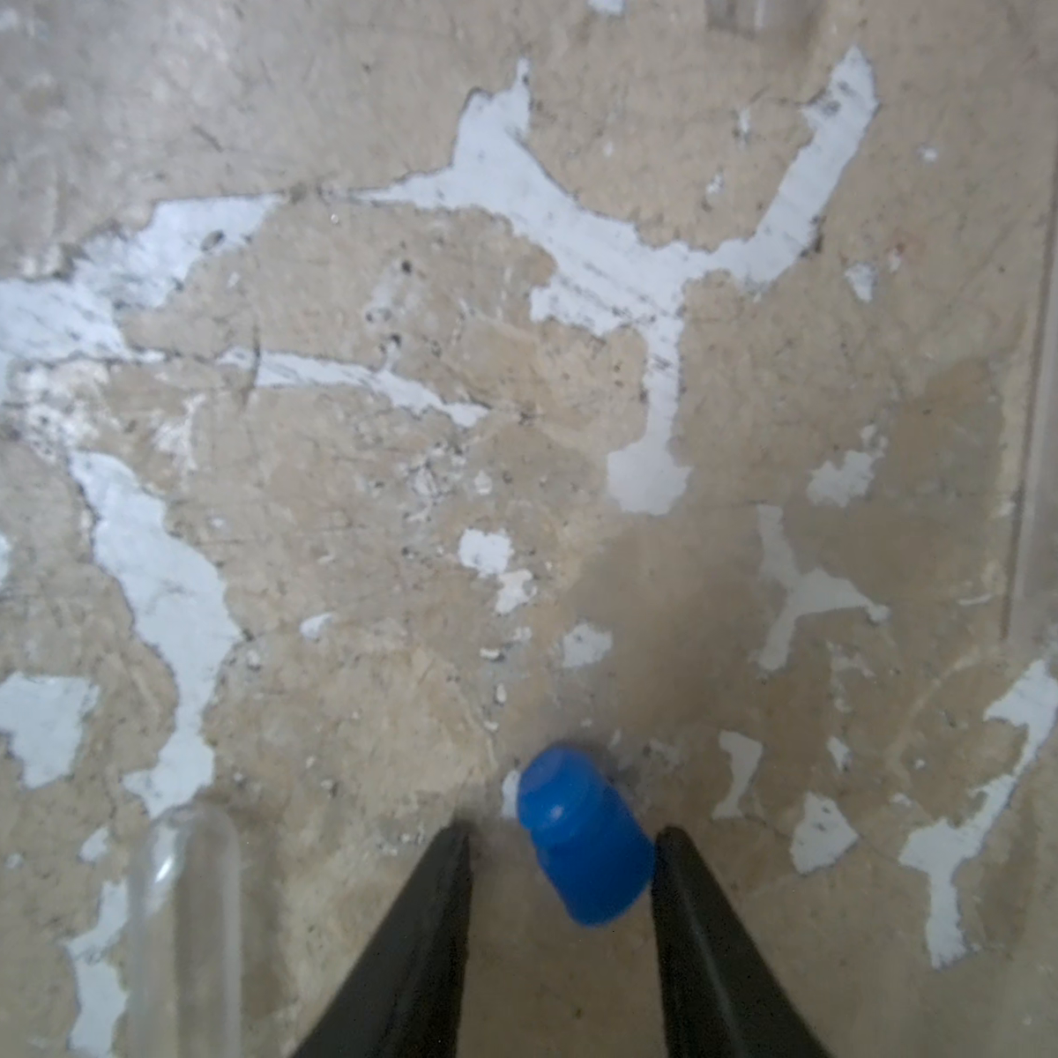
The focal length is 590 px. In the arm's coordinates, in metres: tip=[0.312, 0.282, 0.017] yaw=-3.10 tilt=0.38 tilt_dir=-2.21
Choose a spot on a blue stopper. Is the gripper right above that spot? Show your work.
Blue stopper: at (593, 846)
Spot straight below the gripper: (561, 865)
Gap right in the picture ≈ 0.003 m
Gap up in the picture ≈ 0.009 m
Picture right, in the arm's axes = (cos(yaw), sin(yaw)) = (cos(-3.10), sin(-3.10)) = (-0.999, -0.042)
Picture up, in the arm's axes = (-sin(yaw), cos(yaw)) = (0.042, -0.999)
Move = gap right × picture right + gap up × picture up = 0.003 × (-0.999, -0.042) + 0.009 × (0.042, -0.999) = (-0.003, -0.009) m
Target = tip + move = (0.312, 0.282) + (-0.003, -0.009) = (0.309, 0.273) m
Length of the move = √((-0.003)² + (-0.009)²) = 0.009 m
Lined up (within 0.02 m)? 0.009 < 0.02, so yes
